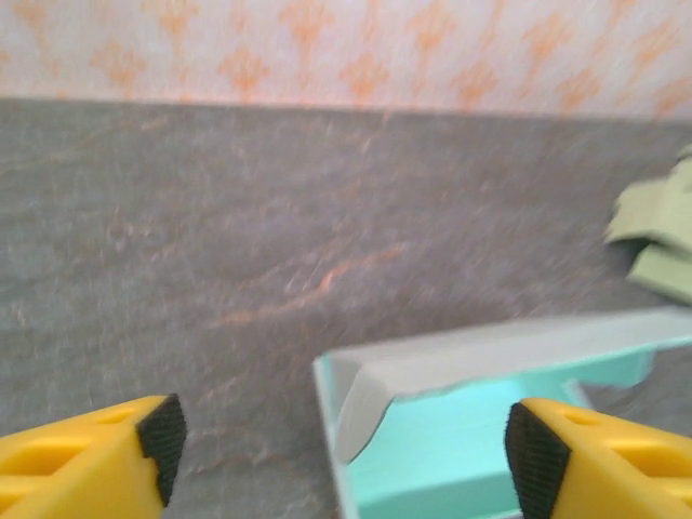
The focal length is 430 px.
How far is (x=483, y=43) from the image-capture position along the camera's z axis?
1.647 ft

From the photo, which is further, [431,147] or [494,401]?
[431,147]

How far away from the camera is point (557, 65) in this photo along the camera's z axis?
1.739 feet

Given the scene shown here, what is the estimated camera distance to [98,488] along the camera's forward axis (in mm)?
66

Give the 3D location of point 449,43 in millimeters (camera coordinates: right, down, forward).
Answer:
(128, -256, 499)

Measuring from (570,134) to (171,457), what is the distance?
60.5 centimetres

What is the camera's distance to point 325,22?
469 millimetres

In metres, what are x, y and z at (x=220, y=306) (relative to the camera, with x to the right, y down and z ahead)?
(-0.092, 0.035, 0.325)

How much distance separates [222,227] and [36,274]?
0.147 metres

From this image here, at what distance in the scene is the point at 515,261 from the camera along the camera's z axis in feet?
1.274

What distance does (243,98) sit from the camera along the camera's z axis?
20.59 inches

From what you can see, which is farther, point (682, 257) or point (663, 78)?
point (663, 78)

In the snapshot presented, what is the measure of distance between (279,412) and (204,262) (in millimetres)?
143

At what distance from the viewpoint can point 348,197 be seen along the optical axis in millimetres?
423

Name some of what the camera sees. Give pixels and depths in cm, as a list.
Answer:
- sheet (654,233): 38.5 cm
- box (487,395): 29.8 cm

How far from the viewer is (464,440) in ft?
0.901

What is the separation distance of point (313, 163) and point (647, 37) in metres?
0.442

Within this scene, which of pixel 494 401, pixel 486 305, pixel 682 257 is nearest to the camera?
pixel 494 401
